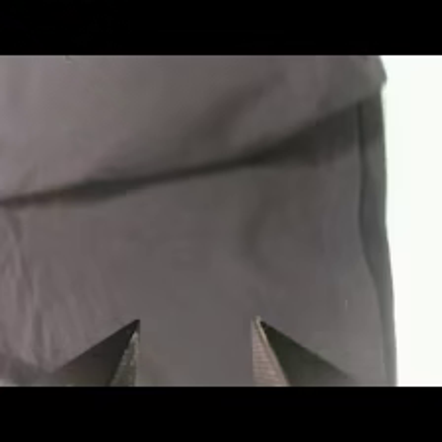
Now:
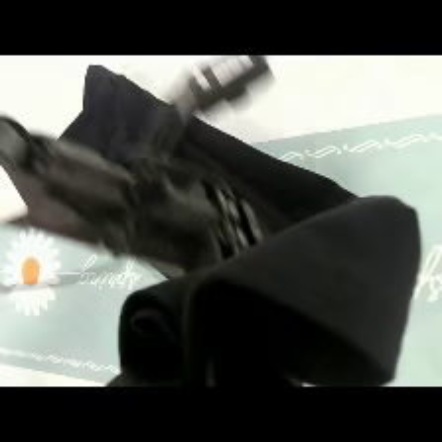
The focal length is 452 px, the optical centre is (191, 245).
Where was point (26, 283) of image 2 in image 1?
out of view
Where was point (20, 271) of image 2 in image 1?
out of view
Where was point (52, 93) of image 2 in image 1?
out of view
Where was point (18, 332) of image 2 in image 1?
out of view
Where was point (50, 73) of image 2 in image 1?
out of view
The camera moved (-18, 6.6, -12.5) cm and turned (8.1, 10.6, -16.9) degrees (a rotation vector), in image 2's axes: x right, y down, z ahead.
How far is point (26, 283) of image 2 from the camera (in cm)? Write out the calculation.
Match in image 1: out of view, so can't triangulate
Estimated depth: about 63.5 cm
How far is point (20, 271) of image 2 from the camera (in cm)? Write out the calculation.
Match in image 1: out of view, so can't triangulate
Estimated depth: about 64.4 cm
